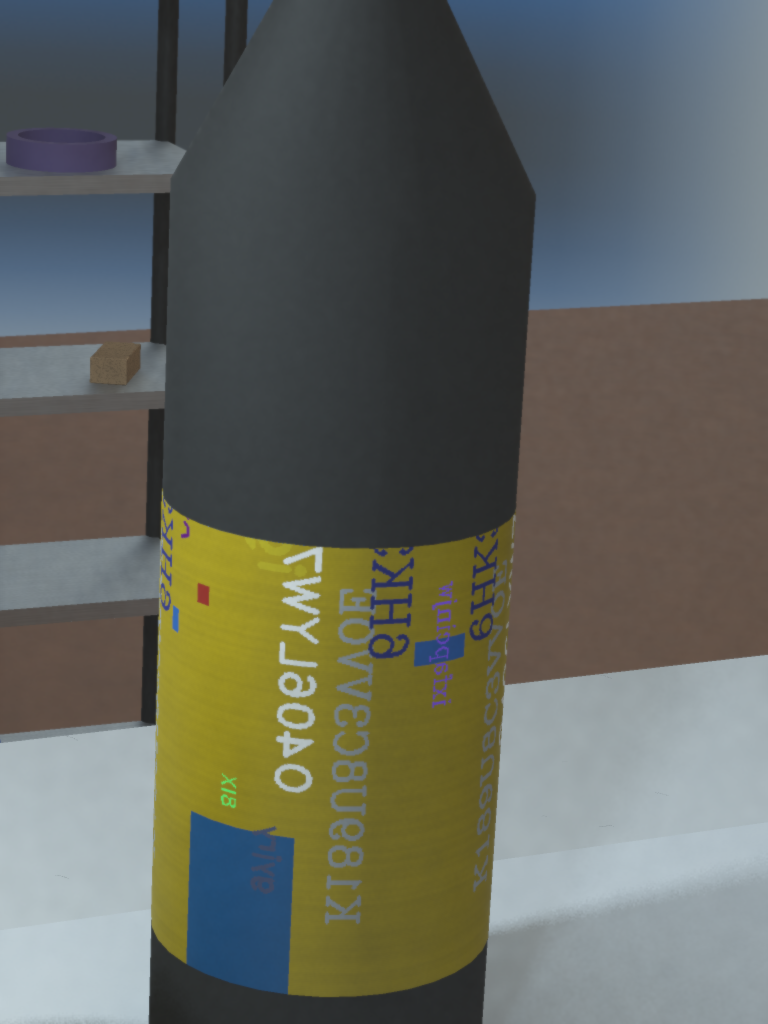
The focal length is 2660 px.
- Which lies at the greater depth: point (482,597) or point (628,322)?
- Point (628,322).
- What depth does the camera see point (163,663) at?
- 0.659 metres.
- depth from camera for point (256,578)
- 0.626 metres.
